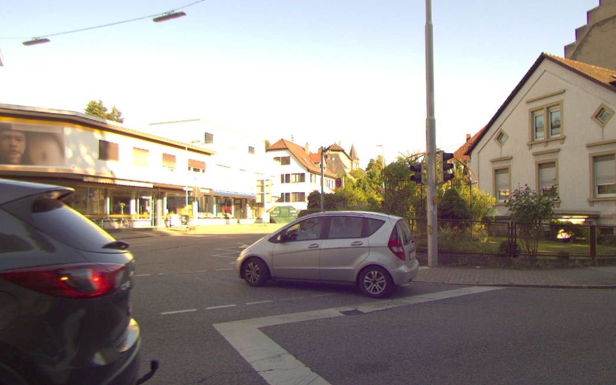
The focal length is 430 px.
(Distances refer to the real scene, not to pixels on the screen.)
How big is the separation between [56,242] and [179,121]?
4359 centimetres

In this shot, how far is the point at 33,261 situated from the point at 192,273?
29.4 feet

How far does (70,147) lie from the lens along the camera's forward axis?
28207 millimetres

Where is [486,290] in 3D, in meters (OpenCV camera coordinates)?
(3.80, 2.01, 8.89)

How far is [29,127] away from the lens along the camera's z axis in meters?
27.2

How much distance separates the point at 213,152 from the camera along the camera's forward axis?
139 ft

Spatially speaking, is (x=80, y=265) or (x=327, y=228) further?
(x=327, y=228)

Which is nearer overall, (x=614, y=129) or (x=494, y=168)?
(x=614, y=129)

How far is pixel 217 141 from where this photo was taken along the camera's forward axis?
46170 millimetres

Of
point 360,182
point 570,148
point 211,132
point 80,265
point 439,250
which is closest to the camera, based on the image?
point 80,265

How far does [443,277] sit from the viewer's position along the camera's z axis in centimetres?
1021

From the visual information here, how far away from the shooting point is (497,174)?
25.8 m

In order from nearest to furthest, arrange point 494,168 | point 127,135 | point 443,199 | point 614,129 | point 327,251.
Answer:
point 327,251
point 443,199
point 614,129
point 494,168
point 127,135

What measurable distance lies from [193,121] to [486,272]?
3720 centimetres

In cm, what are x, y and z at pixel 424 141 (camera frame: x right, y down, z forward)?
(325, -136, 1182)

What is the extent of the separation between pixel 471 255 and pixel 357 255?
5.21 m

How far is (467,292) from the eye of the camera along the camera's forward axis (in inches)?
335

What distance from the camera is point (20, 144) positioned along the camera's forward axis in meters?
26.9

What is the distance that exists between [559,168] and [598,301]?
1673cm

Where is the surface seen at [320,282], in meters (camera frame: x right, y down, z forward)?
(0.26, 1.68, 8.26)

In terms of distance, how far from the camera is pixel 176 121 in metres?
43.9

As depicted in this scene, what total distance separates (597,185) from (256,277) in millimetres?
19717

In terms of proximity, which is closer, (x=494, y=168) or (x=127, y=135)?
(x=494, y=168)
